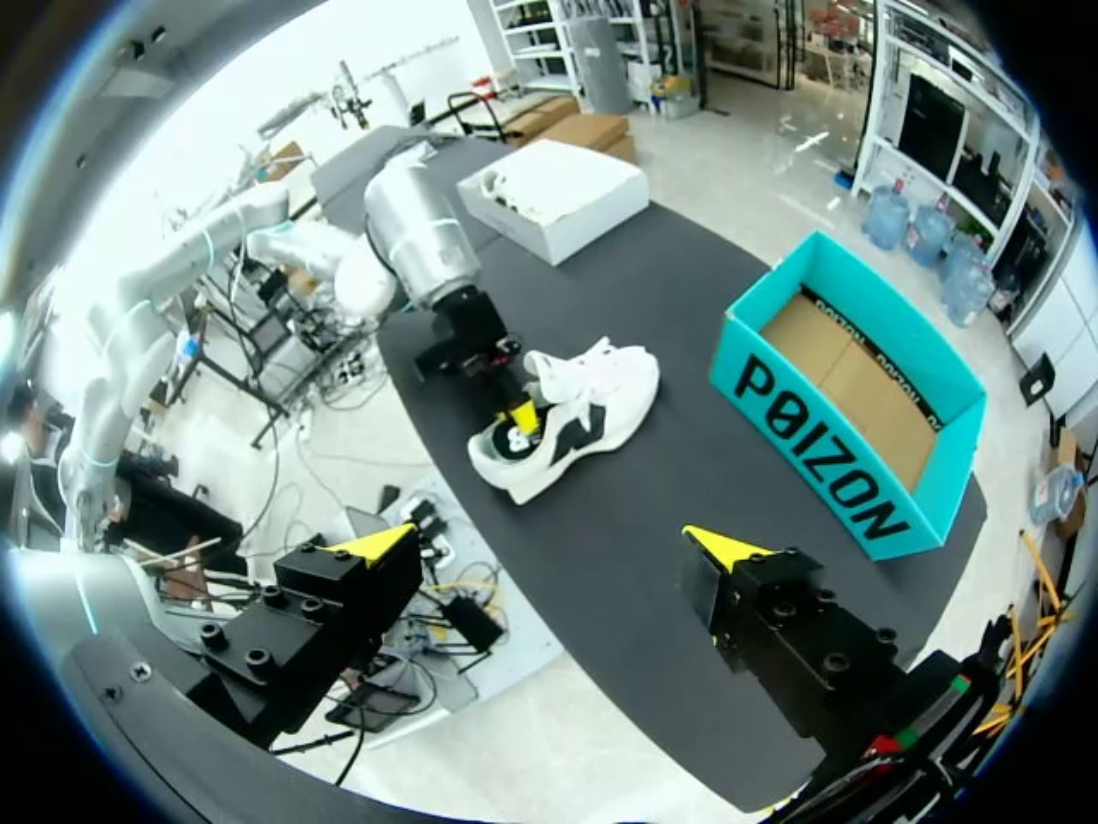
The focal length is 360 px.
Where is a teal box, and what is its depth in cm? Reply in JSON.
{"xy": [826, 270], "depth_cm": 45.4}
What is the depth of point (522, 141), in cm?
206.9
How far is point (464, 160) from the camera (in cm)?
108.9
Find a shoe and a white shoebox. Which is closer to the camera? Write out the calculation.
Shoe: at (596, 395), depth ≈ 46.8 cm
White shoebox: at (555, 196), depth ≈ 66.4 cm
Comparison: 46.8 < 66.4
Closer to the camera: shoe
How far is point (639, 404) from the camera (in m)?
0.49
